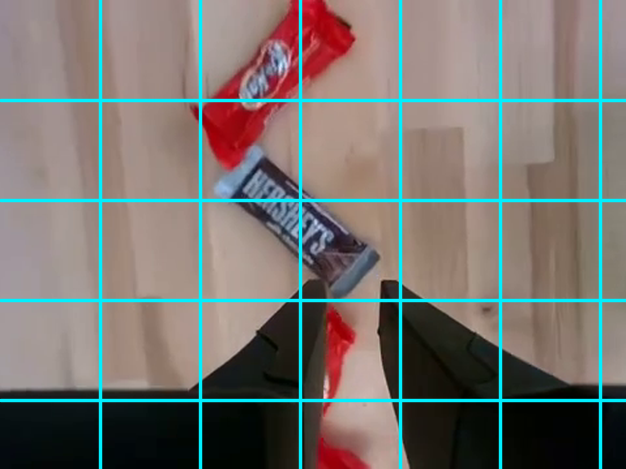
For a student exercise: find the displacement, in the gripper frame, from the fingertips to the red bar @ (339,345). 2mm left / 73mm down / 85mm forward
